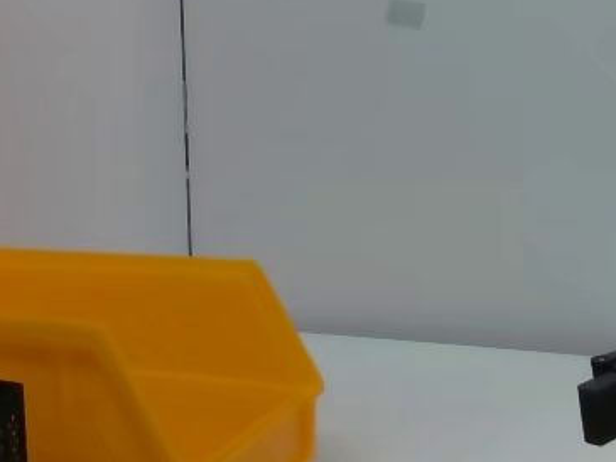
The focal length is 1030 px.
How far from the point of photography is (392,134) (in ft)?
2.720

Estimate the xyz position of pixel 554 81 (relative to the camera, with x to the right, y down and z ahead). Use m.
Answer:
(0.187, -0.114, 0.780)

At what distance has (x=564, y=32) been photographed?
2.534ft

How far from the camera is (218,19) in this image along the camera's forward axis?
864 mm

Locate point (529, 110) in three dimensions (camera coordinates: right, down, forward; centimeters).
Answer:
(17.0, -9.3, 79.0)

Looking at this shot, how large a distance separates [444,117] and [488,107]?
3.5 centimetres

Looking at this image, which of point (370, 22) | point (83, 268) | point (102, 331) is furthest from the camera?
point (370, 22)

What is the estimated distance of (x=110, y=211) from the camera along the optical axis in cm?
79.1

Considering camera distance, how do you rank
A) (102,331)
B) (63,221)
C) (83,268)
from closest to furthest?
(102,331), (83,268), (63,221)

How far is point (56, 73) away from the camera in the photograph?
28.35 inches

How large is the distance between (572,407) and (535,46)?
0.280m

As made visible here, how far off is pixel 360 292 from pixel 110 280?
13.91 inches

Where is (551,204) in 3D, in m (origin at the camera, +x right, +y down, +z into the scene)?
(0.187, -0.020, 0.796)

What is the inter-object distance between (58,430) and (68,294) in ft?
0.495

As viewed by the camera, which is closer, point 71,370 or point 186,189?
point 71,370

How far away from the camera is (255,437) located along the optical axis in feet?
1.454

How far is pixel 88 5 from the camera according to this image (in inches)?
29.60

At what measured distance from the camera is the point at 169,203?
875 millimetres

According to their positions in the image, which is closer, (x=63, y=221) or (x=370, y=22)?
(x=63, y=221)

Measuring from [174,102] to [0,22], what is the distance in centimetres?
23.2

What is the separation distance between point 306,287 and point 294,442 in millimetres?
394

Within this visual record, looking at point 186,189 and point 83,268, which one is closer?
point 83,268

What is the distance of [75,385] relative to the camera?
1.313ft
